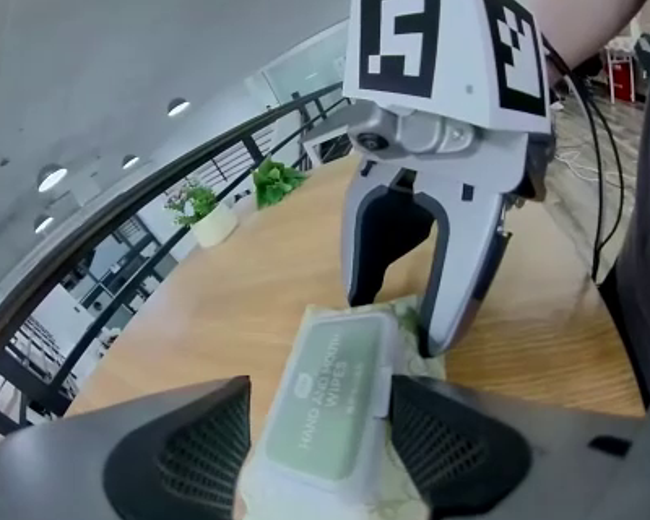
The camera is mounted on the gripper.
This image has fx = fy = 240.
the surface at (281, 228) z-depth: 491mm.
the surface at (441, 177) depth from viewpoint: 124mm.
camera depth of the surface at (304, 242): 403mm.
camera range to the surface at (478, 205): 113mm.
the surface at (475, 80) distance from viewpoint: 78mm.
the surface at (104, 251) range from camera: 4698mm.
